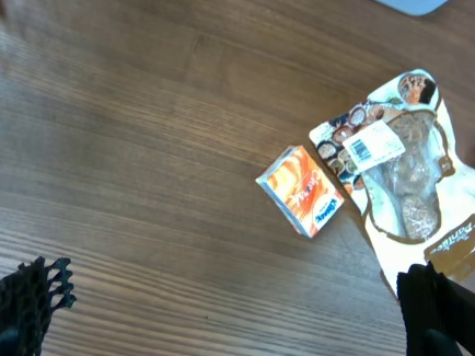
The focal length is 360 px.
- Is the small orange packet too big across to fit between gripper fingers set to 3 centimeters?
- Yep
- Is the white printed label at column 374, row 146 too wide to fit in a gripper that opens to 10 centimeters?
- Nope
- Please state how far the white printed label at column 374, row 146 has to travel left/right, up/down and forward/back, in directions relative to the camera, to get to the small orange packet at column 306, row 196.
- 7.3 centimeters left / 4.7 centimeters down / 2.4 centimeters back
